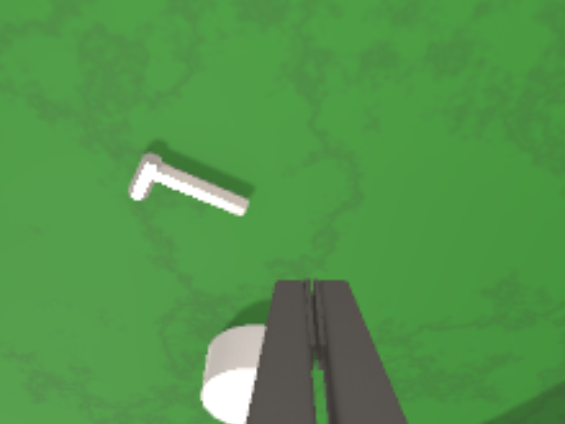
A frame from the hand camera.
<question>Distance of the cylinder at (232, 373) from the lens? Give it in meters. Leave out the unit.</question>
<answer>0.251</answer>
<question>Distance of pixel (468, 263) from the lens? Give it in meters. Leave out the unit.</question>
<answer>0.238</answer>
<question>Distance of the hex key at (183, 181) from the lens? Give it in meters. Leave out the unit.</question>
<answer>0.203</answer>
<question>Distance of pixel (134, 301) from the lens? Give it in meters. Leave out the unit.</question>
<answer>0.258</answer>
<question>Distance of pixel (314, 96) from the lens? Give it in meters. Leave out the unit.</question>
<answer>0.187</answer>
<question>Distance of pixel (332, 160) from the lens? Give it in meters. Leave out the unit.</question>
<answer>0.204</answer>
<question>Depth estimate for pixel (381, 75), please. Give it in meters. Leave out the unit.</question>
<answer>0.182</answer>
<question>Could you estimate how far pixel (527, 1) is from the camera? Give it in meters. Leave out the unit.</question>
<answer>0.165</answer>
